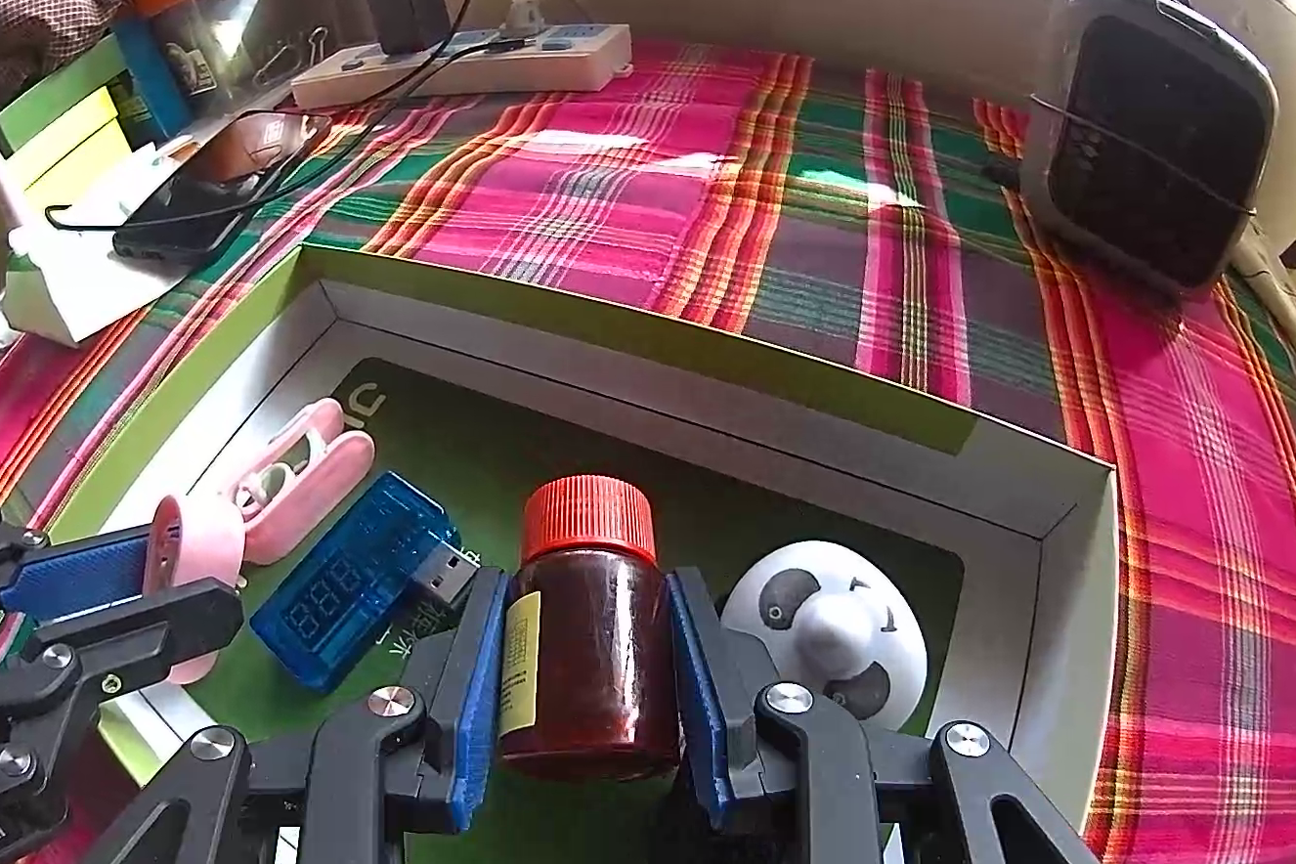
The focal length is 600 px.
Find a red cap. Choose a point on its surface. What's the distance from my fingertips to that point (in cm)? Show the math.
Where the fingertips would meet: pixel (586, 600), depth ≈ 12.9 cm
Red cap: pixel (577, 509), depth ≈ 11.4 cm
Ahead = object depth - fingertip depth = 11.4 - 12.9 = -1.5 cm
Right of the fingertips ≈ -0.2 cm
Down from the fingertips ≈ -2.2 cm
Distance = √(ahead² + right² + down²) = √((-1.5)² + (-0.2)² + (-2.2)²) = 2.7 cm
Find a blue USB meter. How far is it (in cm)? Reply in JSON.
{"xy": [392, 540], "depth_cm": 13.4}
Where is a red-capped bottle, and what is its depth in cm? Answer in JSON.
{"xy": [587, 694], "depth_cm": 9.0}
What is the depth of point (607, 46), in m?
0.311
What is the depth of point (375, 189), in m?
0.259
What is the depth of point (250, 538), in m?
0.136
